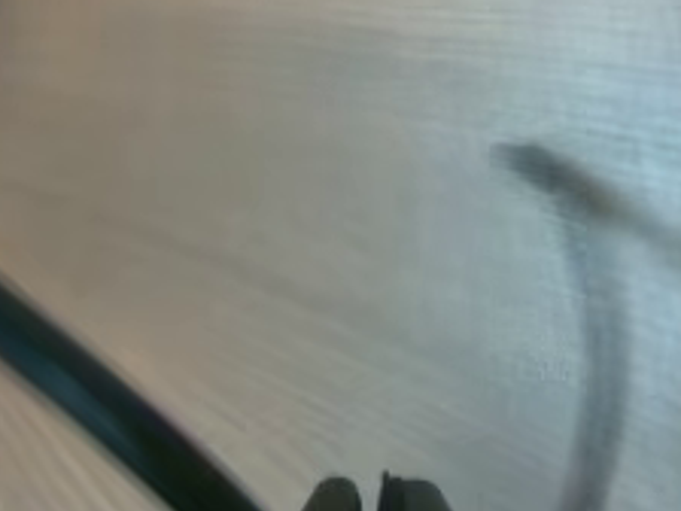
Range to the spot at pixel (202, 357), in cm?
30.9 cm
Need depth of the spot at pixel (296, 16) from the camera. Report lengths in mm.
317 mm
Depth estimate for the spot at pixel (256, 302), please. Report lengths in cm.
29.6 cm
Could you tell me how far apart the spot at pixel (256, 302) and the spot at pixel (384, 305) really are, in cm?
5.2 cm
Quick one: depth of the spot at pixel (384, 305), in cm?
25.8 cm
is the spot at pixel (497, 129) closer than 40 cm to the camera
yes
